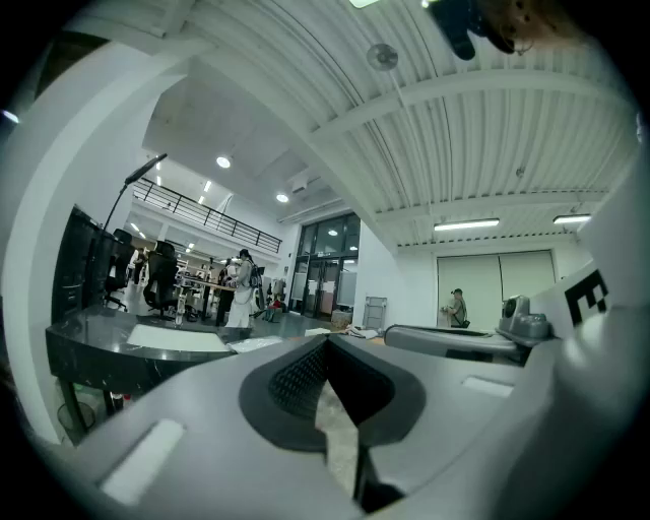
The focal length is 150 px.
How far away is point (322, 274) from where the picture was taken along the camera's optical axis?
19.940 ft

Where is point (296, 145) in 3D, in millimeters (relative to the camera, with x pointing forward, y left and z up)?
(1389, 298, 1203)

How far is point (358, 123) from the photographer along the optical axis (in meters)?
1.123

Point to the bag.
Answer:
[269,343]

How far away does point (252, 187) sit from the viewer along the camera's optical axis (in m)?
6.323

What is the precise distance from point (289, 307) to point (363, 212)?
18.202 feet

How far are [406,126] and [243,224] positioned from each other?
7.003 m

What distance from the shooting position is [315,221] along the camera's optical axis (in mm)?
7143

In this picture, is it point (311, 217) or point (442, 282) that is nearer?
point (442, 282)

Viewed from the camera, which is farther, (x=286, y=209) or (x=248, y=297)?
(x=286, y=209)

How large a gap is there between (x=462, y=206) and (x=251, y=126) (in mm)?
5984

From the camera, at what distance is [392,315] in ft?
12.505

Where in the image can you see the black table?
(103,341)

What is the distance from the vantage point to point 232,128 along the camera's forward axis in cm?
372.6

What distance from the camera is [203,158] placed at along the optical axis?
4572 mm

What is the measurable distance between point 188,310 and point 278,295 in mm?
4165

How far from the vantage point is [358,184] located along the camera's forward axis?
211.4cm

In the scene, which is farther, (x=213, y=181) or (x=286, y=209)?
(x=286, y=209)

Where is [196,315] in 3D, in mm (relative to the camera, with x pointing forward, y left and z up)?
(2413, 2542, -1131)
